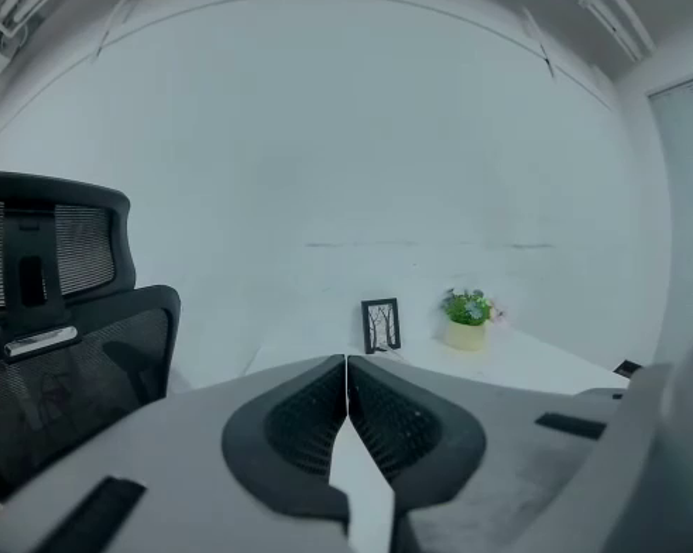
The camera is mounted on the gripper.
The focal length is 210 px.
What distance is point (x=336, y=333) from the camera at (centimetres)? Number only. 64.0
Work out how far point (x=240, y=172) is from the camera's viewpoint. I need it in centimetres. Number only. 55.4
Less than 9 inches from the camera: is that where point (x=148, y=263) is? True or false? false
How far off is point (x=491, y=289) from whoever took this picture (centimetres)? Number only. 68.1
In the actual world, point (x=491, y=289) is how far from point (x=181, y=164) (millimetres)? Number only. 1142
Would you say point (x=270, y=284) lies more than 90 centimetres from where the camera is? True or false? false
